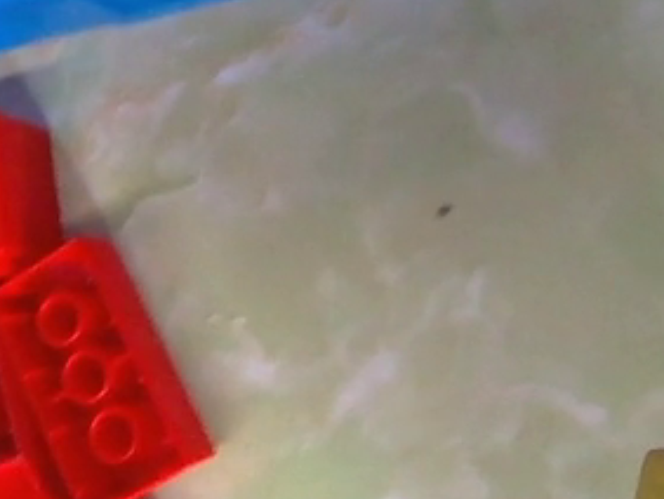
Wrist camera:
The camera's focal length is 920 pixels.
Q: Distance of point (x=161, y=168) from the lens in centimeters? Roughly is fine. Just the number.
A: 25
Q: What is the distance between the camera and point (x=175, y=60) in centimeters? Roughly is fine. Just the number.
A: 25
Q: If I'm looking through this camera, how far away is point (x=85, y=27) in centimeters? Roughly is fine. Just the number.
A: 23
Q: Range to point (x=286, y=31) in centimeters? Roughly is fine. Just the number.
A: 25
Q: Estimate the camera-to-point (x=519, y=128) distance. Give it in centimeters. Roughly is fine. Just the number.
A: 23
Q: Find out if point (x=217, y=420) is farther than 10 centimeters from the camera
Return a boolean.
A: True
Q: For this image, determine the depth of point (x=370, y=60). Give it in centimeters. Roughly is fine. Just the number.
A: 24
